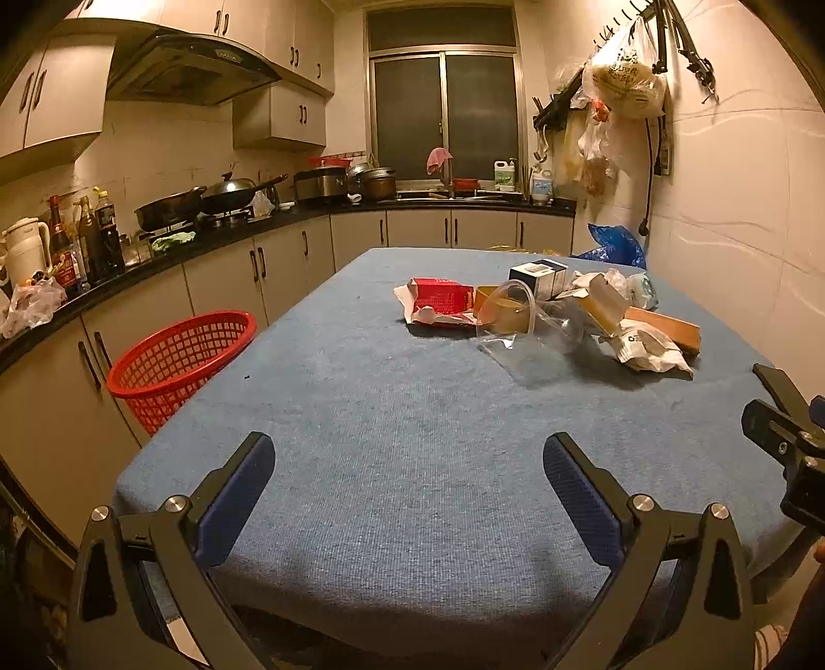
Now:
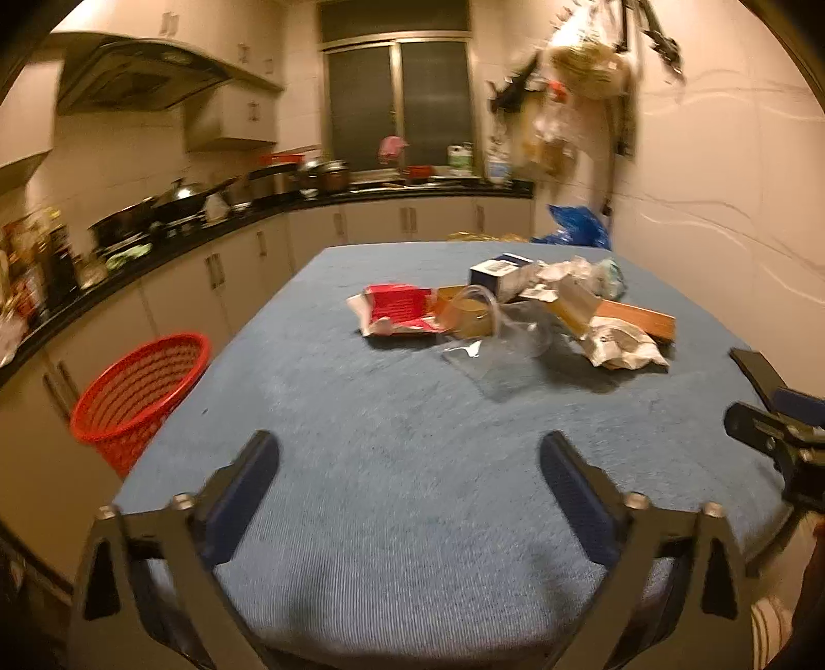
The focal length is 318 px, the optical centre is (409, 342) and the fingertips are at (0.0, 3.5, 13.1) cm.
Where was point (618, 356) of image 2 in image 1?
[644, 356]
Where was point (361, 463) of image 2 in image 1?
[397, 430]
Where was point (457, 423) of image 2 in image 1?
[490, 403]
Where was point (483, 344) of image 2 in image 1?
[518, 338]
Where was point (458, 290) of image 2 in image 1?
[498, 286]
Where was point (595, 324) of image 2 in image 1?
[624, 325]
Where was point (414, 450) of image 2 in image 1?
[448, 423]
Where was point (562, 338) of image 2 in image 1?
[593, 340]
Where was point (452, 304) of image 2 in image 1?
[491, 300]
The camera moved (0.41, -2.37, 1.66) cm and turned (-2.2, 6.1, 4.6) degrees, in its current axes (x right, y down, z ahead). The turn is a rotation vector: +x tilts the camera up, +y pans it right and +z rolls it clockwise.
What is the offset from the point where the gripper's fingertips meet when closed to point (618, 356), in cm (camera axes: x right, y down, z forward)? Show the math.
In image 1: (644, 356)
Lens distortion: too large to triangulate
Estimated depth: about 21.9 cm
Right of the camera: about 17.1 cm
Down from the camera: about 1.2 cm
Offset = (right, down, depth) - fingertips = (17.1, 1.2, 21.9) - (0.0, 3.5, 13.1) = (17.1, -2.3, 8.8) cm
Between the fingers? no
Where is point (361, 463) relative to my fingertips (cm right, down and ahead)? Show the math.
In image 1: (397, 430)
Lens distortion: too large to triangulate
Estimated depth: about 18.0 cm
Right of the camera: about -2.9 cm
Down from the camera: about 7.3 cm
Offset = (right, down, depth) - fingertips = (-2.9, 7.3, 18.0) - (0.0, 3.5, 13.1) = (-2.9, 3.8, 4.9) cm
Between the fingers? no
